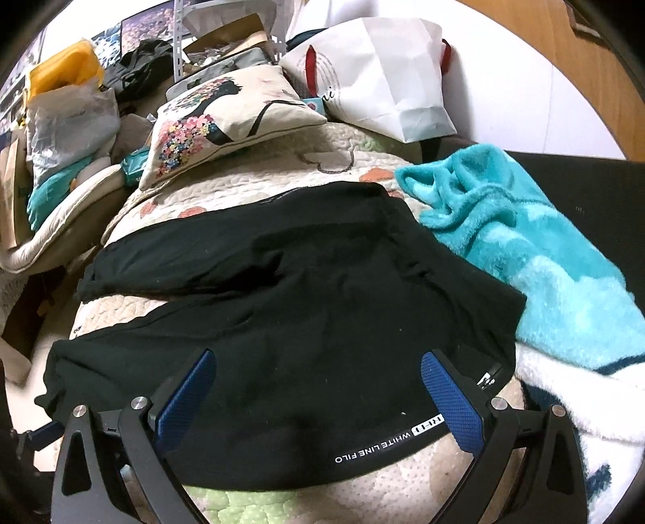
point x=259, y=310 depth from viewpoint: 9in.
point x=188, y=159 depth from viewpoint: 15in.
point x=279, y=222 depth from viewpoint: 12in.
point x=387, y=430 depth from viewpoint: 6in.
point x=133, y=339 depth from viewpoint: 7in.
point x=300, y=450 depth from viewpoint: 5in.
